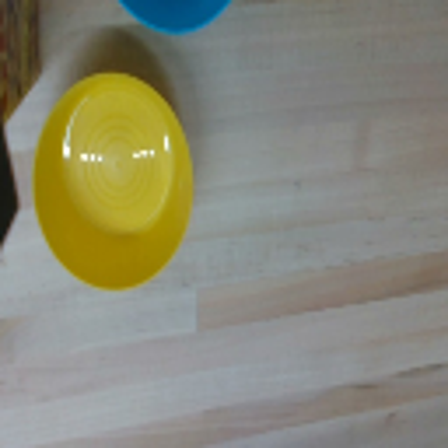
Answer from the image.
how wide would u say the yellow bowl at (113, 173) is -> 11.3cm
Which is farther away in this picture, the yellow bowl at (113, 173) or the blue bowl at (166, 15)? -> the yellow bowl
